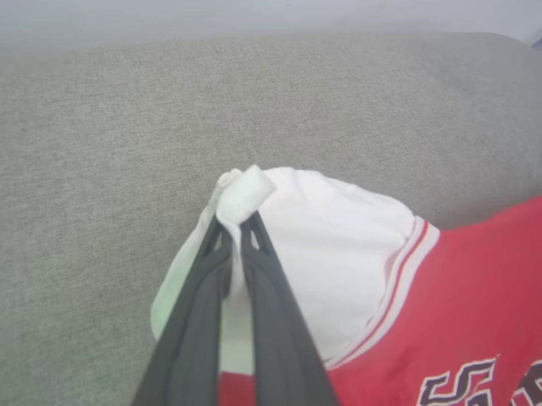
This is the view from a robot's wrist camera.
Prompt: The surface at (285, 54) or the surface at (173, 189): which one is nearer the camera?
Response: surface at (173, 189)

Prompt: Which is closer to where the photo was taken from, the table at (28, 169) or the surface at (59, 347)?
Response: surface at (59, 347)

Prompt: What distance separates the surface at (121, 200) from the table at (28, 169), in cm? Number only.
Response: 6

